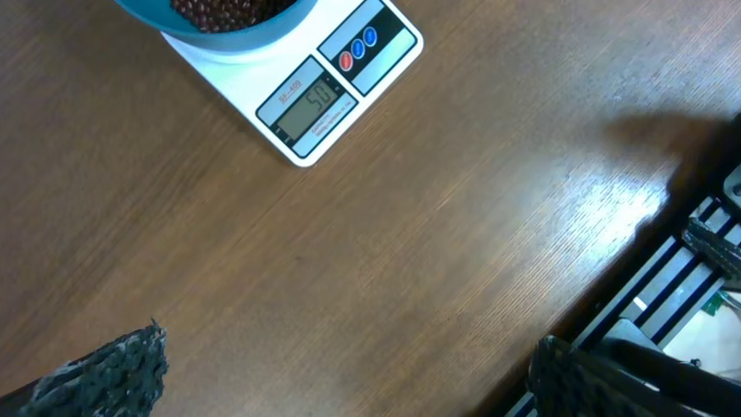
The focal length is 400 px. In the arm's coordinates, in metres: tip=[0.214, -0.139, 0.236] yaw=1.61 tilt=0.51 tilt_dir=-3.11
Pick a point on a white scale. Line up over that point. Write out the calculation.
White scale: at (304, 92)
Going straight down, the gripper lands at: (354, 269)
Gap right in the image ≈ -0.042 m
Gap up in the image ≈ 0.147 m
Image right, in the arm's axes = (cos(yaw), sin(yaw)) = (cos(1.61), sin(1.61)) = (-0.039, 0.999)
Image up, in the arm's axes = (-sin(yaw), cos(yaw)) = (-0.999, -0.039)
Move = gap right * image right + gap up * image up = -0.042 * (-0.039, 0.999) + 0.147 * (-0.999, -0.039) = (-0.145, -0.048) m
Goal = tip + move = (0.214, -0.139) + (-0.145, -0.048) = (0.069, -0.187) m
Length of the move = sqrt((-0.145)^2 + (-0.048)^2) = 0.153 m
Lined up before the move (within 0.02 m)? 0.153 >= 0.02, so no
